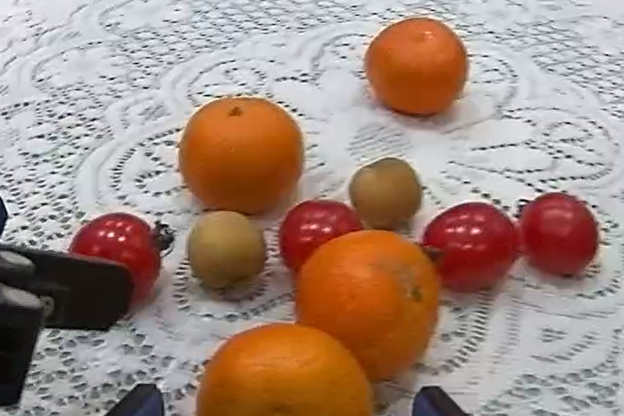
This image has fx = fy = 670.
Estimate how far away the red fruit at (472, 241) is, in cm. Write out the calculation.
True size ≈ 3.0 cm
Edge pixels: (452, 207), (496, 283)
Size in pixels = √((496 − 452)² + (283 − 207)²) = 88 px
Depth = focal length × true size ÷ size in pixels = 670 × 3.0 ÷ 88 = 22.8 cm
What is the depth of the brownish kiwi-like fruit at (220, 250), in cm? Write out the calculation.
True size ≈ 2.6 cm
Edge pixels: (187, 250), (265, 250)
Size in pixels = 265 − 187 = 78 px
Depth = focal length × true size ÷ size in pixels = 670 × 2.6 ÷ 78 = 22.3 cm
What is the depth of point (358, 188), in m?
0.242
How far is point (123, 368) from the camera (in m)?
0.205
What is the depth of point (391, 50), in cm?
28.9
